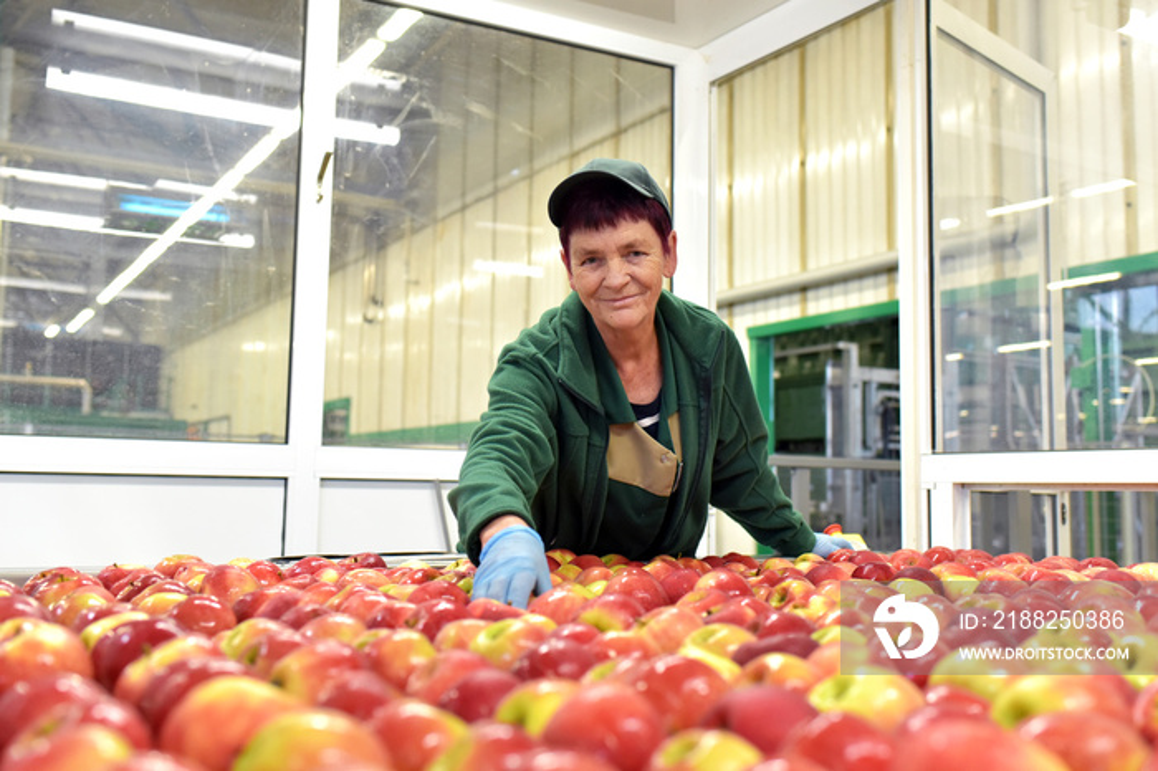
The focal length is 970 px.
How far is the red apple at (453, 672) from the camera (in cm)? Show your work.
Edges: (410, 695), (474, 652)
True size: about 6.2 cm
Apparent size = sqrt((474 - 410)^2 + (695 - 652)^2) = 77 px
Depth = focal length * true size / apparent size = 970 * 6.2 / 77 = 78.1 cm
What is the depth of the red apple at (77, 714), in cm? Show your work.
Edges: (6, 743), (152, 745)
True size: about 8.7 cm
Apparent size = sqrt((152 - 6)^2 + (745 - 743)^2) = 146 px
Depth = focal length * true size / apparent size = 970 * 8.7 / 146 = 57.8 cm
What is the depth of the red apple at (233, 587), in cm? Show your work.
Edges: (209, 569), (255, 590)
True size: about 7.3 cm
Apparent size = sqrt((255 - 209)^2 + (590 - 569)^2) = 51 px
Depth = focal length * true size / apparent size = 970 * 7.3 / 51 = 138.8 cm
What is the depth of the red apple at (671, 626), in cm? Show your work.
Edges: (655, 649), (696, 612)
True size: about 5.7 cm
Apparent size = sqrt((696 - 655)^2 + (649 - 612)^2) = 55 px
Depth = focal length * true size / apparent size = 970 * 5.7 / 55 = 100.5 cm
